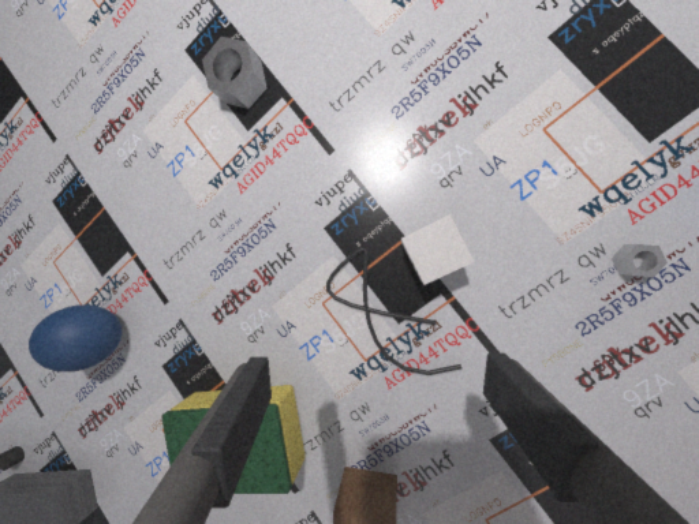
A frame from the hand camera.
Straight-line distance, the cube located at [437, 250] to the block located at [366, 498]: 0.178 meters.
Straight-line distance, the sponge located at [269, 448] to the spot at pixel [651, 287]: 0.275 meters.
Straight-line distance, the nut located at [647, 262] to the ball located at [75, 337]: 0.403 meters.
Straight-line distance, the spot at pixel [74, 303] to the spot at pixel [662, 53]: 0.502 meters.
